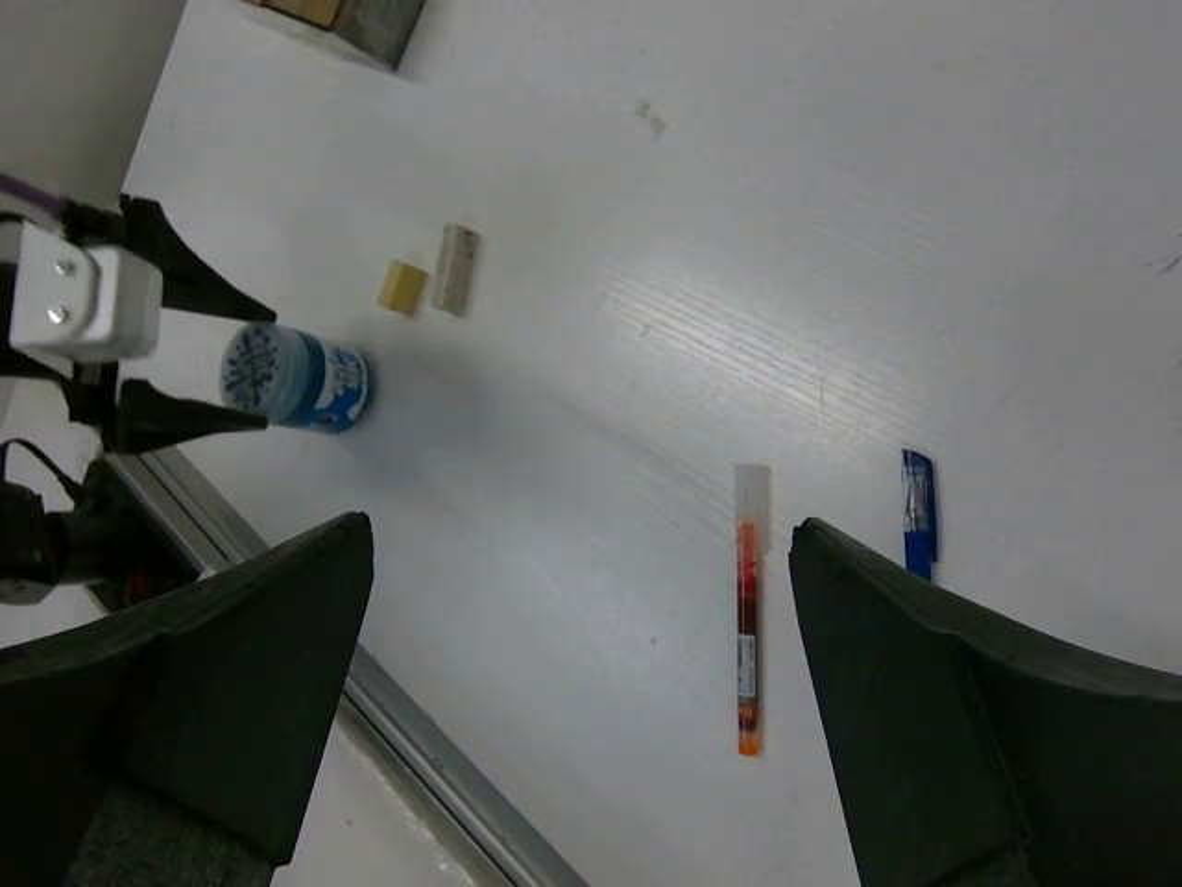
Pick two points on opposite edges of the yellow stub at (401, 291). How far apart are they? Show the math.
Physical size ≈ 3.2 cm
Edges: (395, 311), (410, 266)
Apparent size = √((410 - 395)² + (311 - 266)²) = 47 px
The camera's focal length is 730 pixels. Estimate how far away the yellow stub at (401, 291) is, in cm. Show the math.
Distance from the camera = focal length × physical size / apparent size = 730 × 3.2 / 47 = 49.7 cm
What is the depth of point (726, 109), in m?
0.387
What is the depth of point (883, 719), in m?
0.099
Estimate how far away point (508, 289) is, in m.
0.451
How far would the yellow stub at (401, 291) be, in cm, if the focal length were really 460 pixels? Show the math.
Distance from the camera = focal length × physical size / apparent size = 460 × 3.2 / 47 = 31.3 cm
